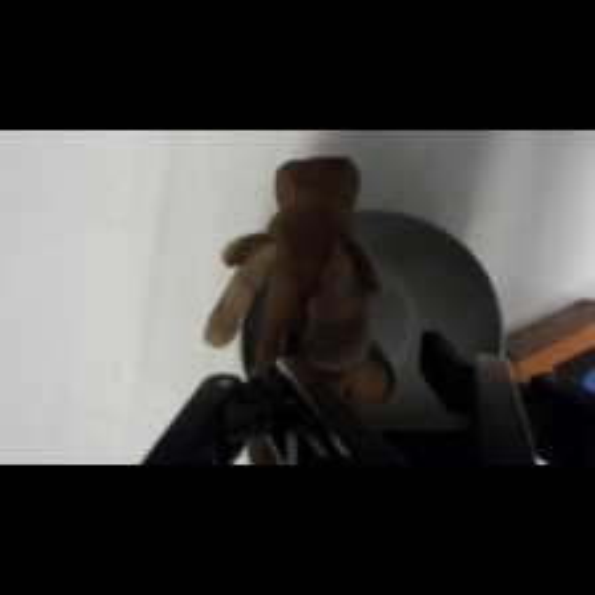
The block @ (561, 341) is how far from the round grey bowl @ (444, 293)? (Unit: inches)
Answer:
3.5 in
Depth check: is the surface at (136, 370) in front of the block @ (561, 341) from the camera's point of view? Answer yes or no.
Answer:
No
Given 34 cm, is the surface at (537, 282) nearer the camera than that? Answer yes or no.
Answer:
Yes
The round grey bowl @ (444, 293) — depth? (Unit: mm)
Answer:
244 mm
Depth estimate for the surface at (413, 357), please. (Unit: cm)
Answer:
26.5 cm
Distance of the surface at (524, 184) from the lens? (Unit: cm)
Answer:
26.1 cm
